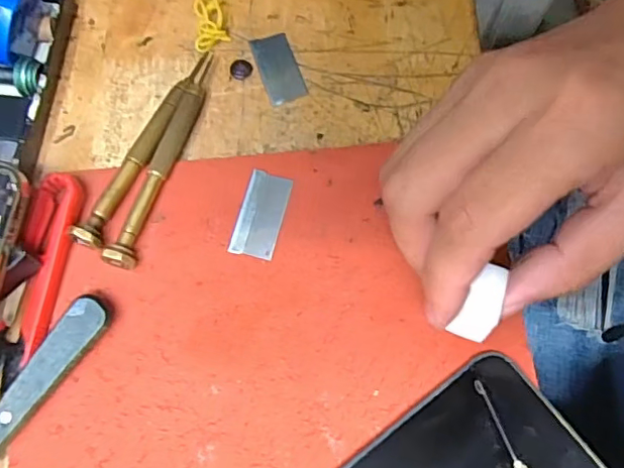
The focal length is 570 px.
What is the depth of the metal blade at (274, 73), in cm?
27.7
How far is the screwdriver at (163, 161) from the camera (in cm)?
25.2
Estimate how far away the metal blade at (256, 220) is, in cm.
24.6
